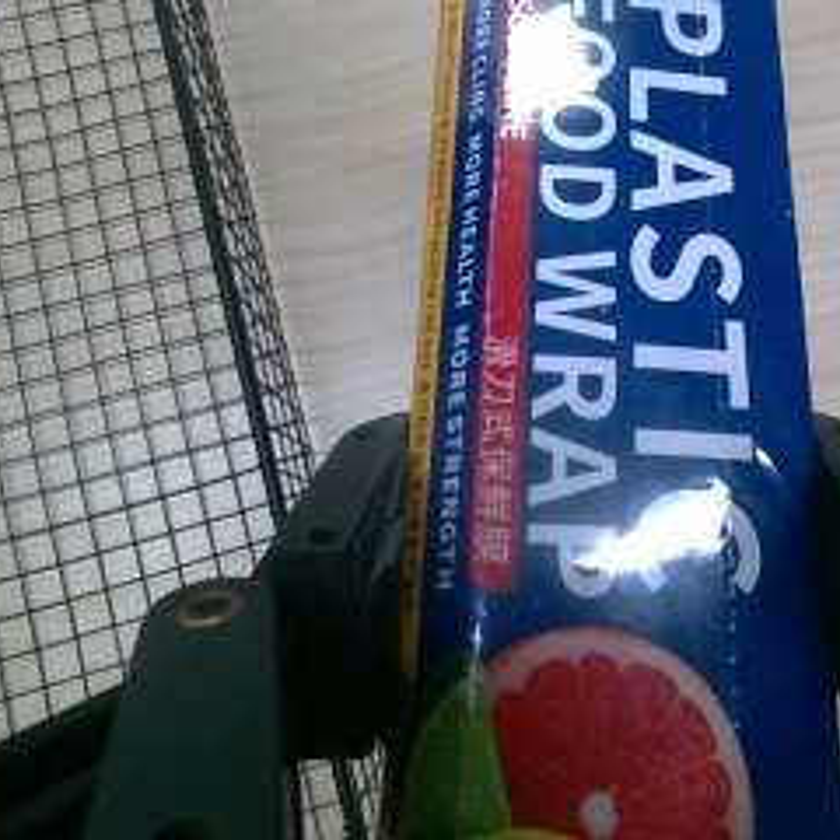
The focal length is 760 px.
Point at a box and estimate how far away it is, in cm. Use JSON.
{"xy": [614, 621], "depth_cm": 7.6}
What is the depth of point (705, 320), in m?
0.089
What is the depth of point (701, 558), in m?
0.079
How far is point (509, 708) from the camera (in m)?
0.073
